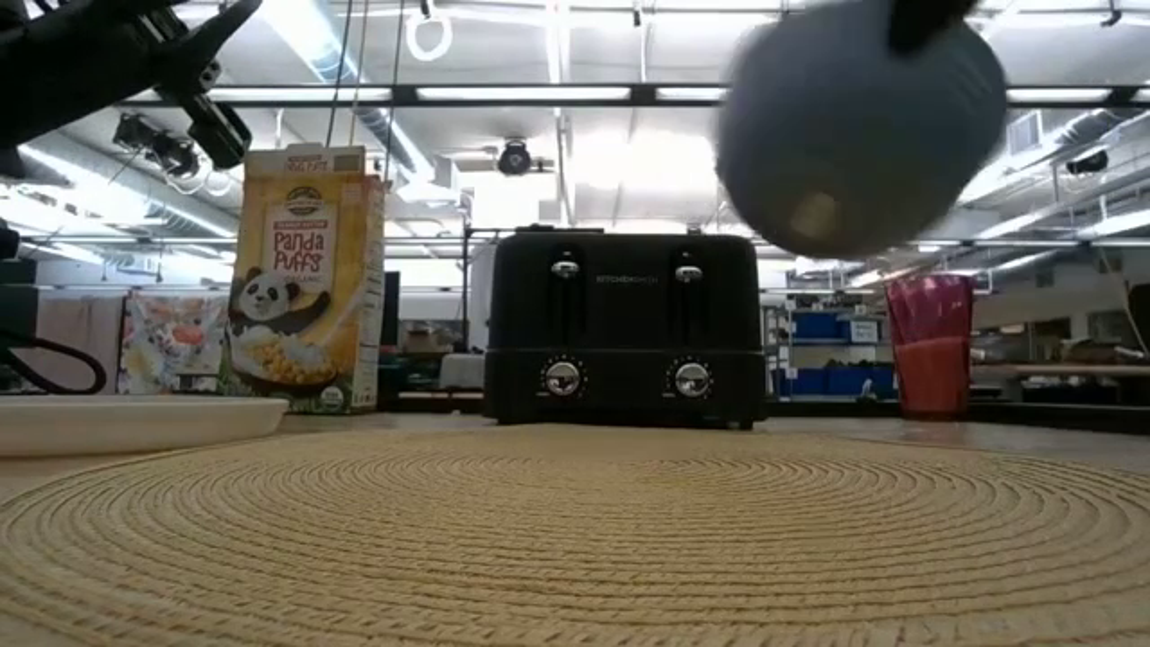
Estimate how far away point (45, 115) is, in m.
0.380
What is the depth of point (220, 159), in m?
0.417
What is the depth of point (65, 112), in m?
0.383
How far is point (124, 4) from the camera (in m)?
0.366
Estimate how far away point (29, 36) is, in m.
0.357
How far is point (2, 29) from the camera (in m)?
0.384
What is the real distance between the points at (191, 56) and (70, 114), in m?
0.086
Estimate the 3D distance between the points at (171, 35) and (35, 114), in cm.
11.2
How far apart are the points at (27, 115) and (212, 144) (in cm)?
10.3
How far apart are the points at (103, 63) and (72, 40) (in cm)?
1.8
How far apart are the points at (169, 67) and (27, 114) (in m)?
0.091
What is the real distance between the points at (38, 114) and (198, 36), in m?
0.114
